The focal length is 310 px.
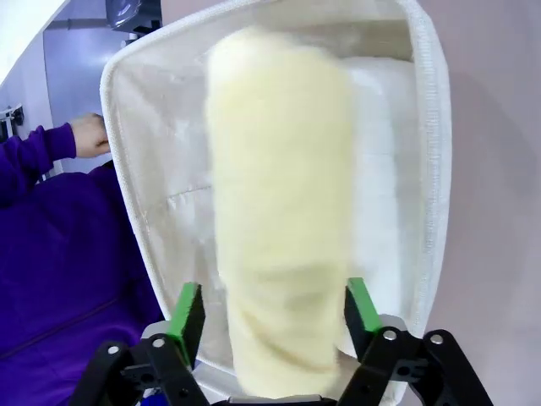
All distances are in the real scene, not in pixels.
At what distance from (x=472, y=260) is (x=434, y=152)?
177 millimetres

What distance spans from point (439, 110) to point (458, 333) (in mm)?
256

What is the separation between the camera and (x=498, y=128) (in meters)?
0.179

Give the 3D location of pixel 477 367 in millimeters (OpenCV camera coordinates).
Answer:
(226, 173, 246)

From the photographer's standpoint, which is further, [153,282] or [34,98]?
[34,98]

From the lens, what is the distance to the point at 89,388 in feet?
0.228

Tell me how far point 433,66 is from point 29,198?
1.802ft

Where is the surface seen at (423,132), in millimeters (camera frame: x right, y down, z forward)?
(59, -29, 105)

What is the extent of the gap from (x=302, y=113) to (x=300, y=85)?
1.3 cm

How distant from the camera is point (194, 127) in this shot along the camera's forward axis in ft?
0.895

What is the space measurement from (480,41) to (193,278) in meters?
0.343

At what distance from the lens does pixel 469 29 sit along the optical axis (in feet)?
0.535

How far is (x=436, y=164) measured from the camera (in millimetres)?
105

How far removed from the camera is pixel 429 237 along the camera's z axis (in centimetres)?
12.0

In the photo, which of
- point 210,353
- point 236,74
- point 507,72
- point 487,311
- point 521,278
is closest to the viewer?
point 236,74

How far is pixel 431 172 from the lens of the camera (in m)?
0.108

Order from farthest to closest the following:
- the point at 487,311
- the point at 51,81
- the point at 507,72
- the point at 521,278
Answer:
the point at 51,81
the point at 487,311
the point at 521,278
the point at 507,72

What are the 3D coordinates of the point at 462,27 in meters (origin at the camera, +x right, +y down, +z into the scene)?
(0.143, -0.134, 0.166)

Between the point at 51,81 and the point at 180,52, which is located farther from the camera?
the point at 51,81

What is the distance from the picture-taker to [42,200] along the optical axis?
40.7 cm

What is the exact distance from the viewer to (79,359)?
0.379 meters

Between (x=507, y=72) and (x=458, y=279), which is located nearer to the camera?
(x=507, y=72)

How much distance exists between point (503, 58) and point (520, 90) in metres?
0.027
